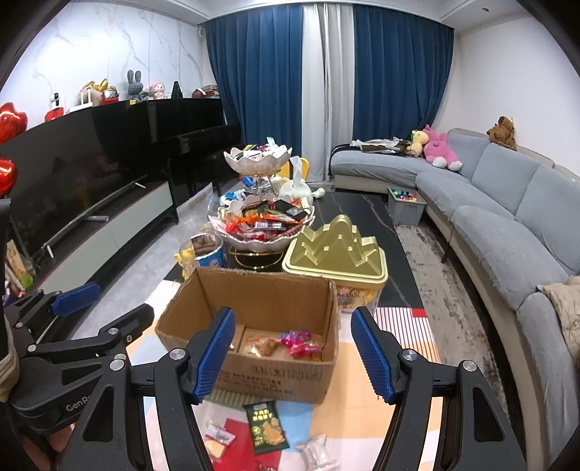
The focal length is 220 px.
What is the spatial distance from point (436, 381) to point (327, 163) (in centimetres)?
260.7

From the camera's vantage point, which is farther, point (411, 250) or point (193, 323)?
point (411, 250)

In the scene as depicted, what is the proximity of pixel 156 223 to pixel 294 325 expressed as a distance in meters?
1.54

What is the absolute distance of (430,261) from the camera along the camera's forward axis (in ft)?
4.02

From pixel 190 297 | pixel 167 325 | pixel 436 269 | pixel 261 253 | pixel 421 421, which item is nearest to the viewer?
pixel 421 421

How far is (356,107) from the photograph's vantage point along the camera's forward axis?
82.29 inches

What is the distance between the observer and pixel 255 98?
6.963 feet

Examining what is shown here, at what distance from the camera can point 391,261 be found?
60.3 centimetres

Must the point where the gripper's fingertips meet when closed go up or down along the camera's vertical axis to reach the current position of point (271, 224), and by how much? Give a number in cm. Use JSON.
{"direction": "up", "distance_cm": 9.7}

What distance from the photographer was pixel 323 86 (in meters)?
1.95

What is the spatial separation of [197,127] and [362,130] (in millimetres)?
1842

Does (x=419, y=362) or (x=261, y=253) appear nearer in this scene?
(x=419, y=362)

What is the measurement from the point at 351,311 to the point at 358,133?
2.40 m

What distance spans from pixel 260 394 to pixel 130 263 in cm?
148.8

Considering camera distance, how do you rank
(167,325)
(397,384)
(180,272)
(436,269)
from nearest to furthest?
(397,384) → (167,325) → (180,272) → (436,269)

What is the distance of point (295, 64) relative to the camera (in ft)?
6.05

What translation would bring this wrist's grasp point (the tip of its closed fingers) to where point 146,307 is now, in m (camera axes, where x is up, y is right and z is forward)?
(-0.005, -0.108, 0.005)

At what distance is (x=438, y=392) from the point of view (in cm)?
6.3

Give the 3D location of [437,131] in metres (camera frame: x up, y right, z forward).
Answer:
(1.442, 1.763, 2.032)

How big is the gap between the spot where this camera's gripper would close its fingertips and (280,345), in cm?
28.6

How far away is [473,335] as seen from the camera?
0.74 m

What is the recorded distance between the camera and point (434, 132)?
6.533 ft

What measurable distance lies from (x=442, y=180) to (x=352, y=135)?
132.4 cm

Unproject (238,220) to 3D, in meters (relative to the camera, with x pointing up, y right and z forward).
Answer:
(0.075, -0.143, 0.564)

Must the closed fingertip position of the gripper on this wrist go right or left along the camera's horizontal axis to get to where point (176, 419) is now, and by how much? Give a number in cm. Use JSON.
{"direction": "left", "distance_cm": 3.7}

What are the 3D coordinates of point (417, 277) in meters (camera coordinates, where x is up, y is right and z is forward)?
(-0.157, 0.693, 1.104)
